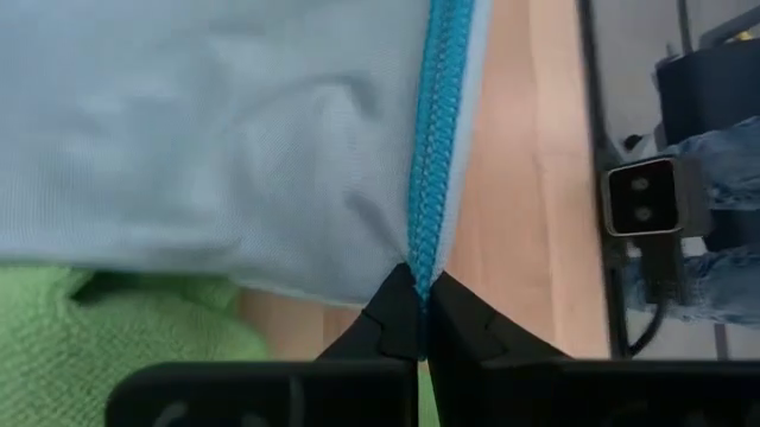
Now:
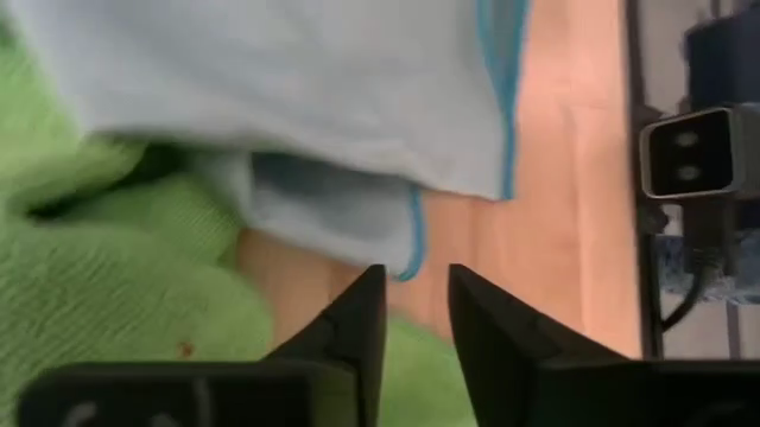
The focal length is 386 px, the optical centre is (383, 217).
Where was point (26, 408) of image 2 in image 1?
on the gripper
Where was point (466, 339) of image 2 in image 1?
on the gripper
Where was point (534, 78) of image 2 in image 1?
[505, 132]
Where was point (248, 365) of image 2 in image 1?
on the gripper
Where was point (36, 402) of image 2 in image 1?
on the gripper
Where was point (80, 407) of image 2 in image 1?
on the gripper
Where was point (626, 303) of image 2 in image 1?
[596, 331]
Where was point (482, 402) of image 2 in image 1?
on the gripper
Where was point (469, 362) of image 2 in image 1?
on the gripper
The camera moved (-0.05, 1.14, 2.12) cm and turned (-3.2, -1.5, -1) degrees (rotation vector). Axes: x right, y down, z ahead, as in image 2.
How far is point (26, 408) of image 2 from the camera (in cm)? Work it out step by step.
Same point in image 1: it moves with the camera, so can't triangulate
Estimated depth ≈ 3.6 cm
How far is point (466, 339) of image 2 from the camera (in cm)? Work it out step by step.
Same point in image 1: it moves with the camera, so can't triangulate
Estimated depth ≈ 8.8 cm
